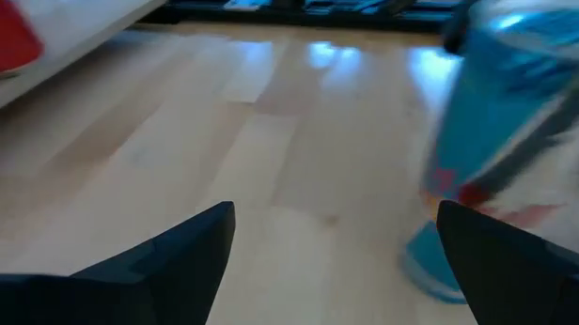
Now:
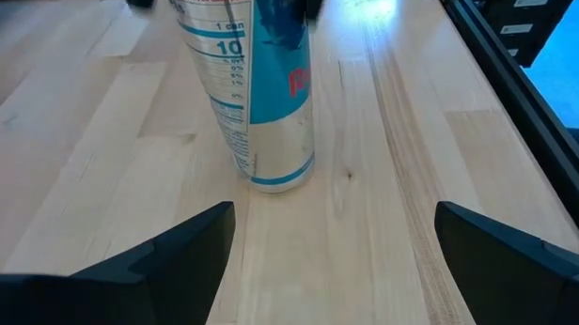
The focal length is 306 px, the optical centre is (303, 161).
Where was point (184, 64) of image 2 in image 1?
[317, 123]
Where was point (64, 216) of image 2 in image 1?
hidden
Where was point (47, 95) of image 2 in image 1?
[174, 133]
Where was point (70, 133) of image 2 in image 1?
[196, 184]
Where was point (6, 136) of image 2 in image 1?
[132, 173]
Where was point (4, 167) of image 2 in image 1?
[127, 211]
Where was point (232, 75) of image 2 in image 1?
moved
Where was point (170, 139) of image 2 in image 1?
[309, 216]
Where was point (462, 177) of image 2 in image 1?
out of view
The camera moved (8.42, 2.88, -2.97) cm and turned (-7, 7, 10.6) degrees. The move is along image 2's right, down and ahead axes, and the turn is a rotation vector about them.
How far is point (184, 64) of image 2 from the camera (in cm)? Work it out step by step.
In image 1: (317, 123)
Lens distortion: small
Corrected for the turn = (317, 123) rotated by (7, -7, -10.6) degrees = (269, 86)
Shift in x = 269 - 184 = 85 px
Pixels from centre = 269 - 303 = -34 px
Depth = (focal length * move right - pixels from centre * move ahead) / shift = (306 * 8.42 - (-34) * (-2.97)) / 85 = (2576.52 - 100.98) / 85 = 2475.54 / 85 = 29.1 cm
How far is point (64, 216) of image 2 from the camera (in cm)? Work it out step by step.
In image 1: hidden, so can't triangulate
Depth: about 19.4 cm
